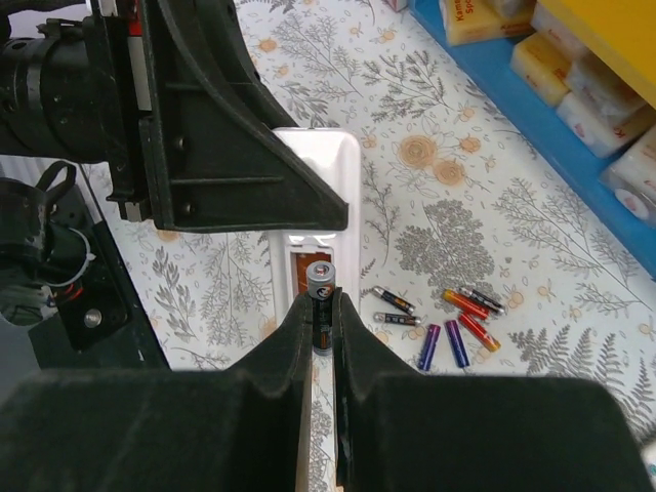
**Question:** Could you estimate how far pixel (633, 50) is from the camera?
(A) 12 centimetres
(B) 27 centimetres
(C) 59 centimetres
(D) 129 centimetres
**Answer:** (B) 27 centimetres

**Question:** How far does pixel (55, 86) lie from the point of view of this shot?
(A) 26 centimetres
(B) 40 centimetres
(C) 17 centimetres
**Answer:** (C) 17 centimetres

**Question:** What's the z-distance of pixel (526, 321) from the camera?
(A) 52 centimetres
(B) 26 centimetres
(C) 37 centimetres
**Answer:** (C) 37 centimetres

